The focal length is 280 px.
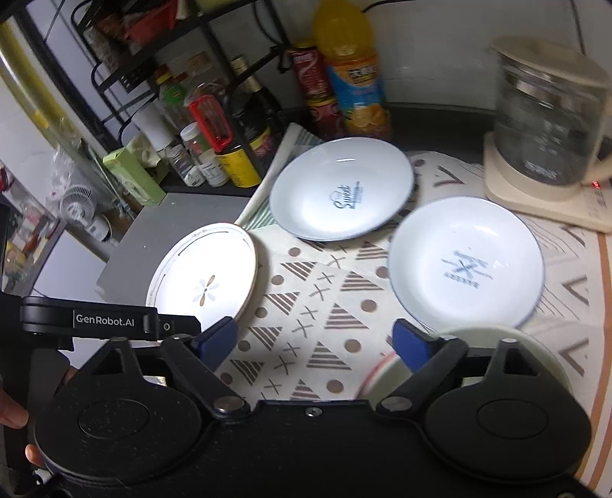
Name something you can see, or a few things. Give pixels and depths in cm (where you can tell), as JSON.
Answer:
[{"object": "cross plate", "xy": [466, 264], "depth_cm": 28.3}, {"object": "red-rimmed dish", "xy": [367, 374]}, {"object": "pale green bowl", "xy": [536, 344]}]

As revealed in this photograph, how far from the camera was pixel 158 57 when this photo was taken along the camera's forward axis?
0.492 m

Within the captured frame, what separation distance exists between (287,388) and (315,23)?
45.5cm

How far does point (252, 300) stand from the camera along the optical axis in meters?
0.352

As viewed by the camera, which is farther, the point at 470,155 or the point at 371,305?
the point at 470,155

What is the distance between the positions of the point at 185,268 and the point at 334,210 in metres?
0.246

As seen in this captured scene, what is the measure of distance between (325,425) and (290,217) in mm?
358

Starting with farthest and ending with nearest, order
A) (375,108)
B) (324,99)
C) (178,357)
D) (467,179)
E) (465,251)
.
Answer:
(324,99) → (375,108) → (467,179) → (465,251) → (178,357)

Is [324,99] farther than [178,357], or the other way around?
[324,99]

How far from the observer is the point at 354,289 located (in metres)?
0.314

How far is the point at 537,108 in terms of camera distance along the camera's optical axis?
0.631 feet

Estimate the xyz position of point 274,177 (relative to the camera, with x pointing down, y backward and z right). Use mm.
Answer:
(-111, -426, -56)

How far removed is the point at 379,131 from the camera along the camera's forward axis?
1.364ft

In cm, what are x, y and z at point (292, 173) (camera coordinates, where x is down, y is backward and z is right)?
(-11.7, -42.8, -2.8)

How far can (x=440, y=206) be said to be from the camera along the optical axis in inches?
12.17

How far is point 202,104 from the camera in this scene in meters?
0.353

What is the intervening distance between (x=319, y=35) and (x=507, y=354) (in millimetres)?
407

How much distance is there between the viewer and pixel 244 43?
1.363 ft
